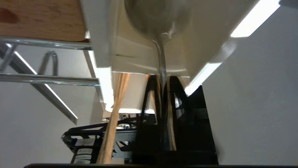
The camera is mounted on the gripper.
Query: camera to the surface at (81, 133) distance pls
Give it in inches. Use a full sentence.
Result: The range from the camera to the surface at (81, 133) is 17.0 in.
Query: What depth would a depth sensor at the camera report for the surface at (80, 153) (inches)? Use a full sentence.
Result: The picture puts the surface at (80, 153) at a depth of 16.1 in.
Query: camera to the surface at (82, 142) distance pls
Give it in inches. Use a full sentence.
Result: The depth of the surface at (82, 142) is 16.8 in.
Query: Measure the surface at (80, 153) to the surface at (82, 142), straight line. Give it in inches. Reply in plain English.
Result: Straight-line distance, the surface at (80, 153) to the surface at (82, 142): 1.1 in.
